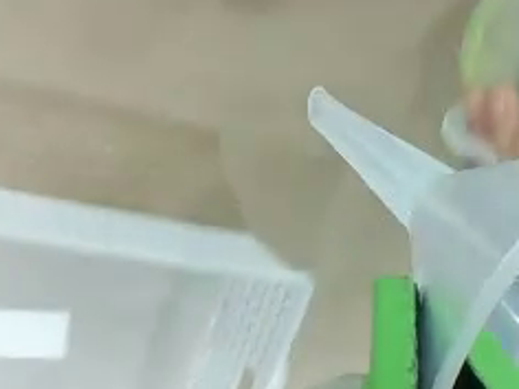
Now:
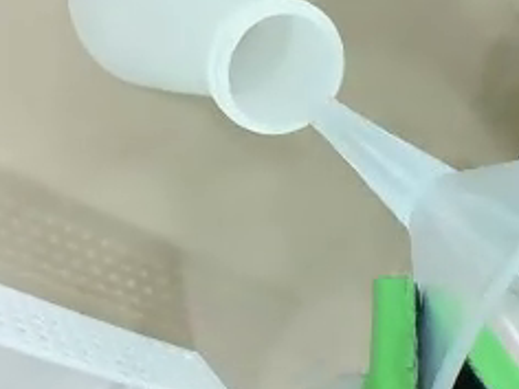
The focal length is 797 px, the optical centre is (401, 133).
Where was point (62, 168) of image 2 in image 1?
[84, 71]
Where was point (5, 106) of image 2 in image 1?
[18, 22]
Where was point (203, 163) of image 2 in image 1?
[220, 42]
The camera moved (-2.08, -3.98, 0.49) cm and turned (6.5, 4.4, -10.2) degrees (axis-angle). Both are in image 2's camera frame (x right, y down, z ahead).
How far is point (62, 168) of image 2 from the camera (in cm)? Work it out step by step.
Match in image 1: (84, 71)
Lens distortion: too large to triangulate
Depth ~ 40.2 cm
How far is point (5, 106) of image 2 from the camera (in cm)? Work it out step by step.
Match in image 1: (18, 22)
Lens distortion: too large to triangulate
Depth ~ 37.5 cm
